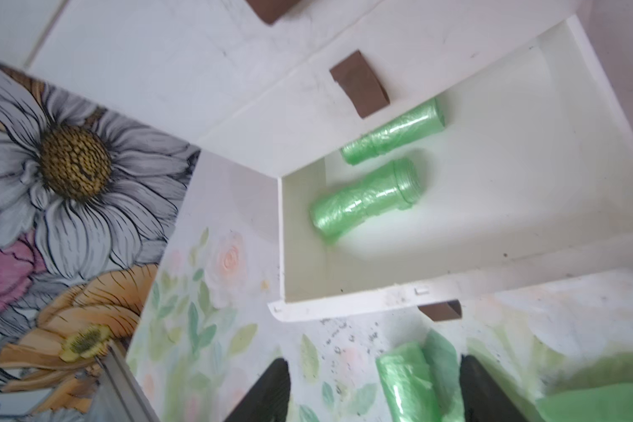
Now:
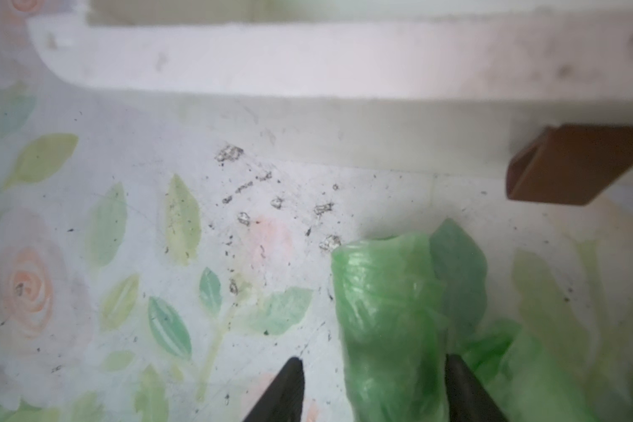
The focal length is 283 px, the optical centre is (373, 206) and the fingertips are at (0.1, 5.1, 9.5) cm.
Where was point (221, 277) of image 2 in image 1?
[332, 385]
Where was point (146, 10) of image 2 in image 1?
[298, 287]
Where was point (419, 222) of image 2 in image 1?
[418, 333]
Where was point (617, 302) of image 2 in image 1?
[523, 357]
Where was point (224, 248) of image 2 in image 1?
[331, 368]
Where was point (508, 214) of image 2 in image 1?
[457, 320]
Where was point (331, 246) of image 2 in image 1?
[380, 356]
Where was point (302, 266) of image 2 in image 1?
[369, 371]
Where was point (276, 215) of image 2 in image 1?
[352, 345]
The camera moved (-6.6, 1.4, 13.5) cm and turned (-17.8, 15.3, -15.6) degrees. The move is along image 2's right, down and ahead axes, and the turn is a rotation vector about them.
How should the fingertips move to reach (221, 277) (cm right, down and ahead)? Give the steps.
In image 1: (332, 385)
Lens distortion: small, but non-square pixels can throw off triangulation
Estimated depth ≈ 14.2 cm
Right of the camera ≈ -7.6 cm
Down from the camera ≈ 3.3 cm
From the fingertips = (right, down, depth) - fingertips = (-7.6, 3.3, 14.2) - (0.1, 5.1, 9.5) = (-7.7, -1.8, 4.7) cm
Between the fingers? no
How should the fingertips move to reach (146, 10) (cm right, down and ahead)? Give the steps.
In image 1: (298, 287)
Lens distortion: small, but non-square pixels can throw off triangulation
Estimated depth ≈ 8.1 cm
Right of the camera ≈ -6.5 cm
Down from the camera ≈ -5.2 cm
From the fingertips = (right, down, depth) - fingertips = (-6.5, -5.2, 8.1) - (0.1, 5.1, 9.5) = (-6.6, -10.3, -1.4) cm
Between the fingers? no
